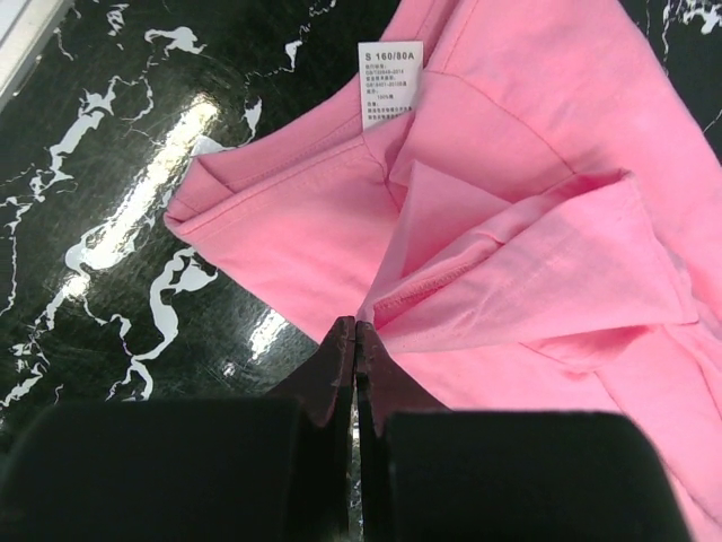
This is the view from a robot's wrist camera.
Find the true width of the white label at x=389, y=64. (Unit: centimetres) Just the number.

2.7

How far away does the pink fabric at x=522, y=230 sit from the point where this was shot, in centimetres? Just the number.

21.3

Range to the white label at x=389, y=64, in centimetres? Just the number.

20.4

